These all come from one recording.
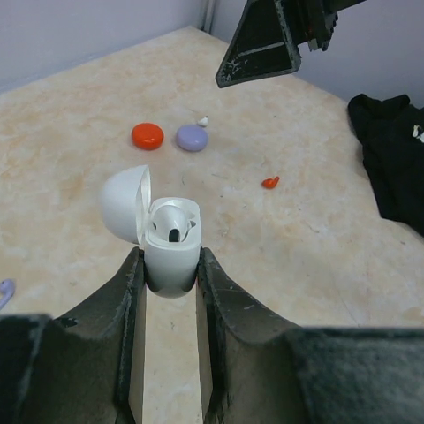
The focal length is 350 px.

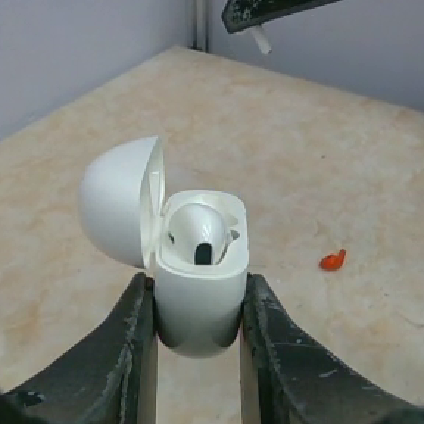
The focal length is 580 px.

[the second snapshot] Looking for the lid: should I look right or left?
left

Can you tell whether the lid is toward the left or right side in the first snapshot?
left

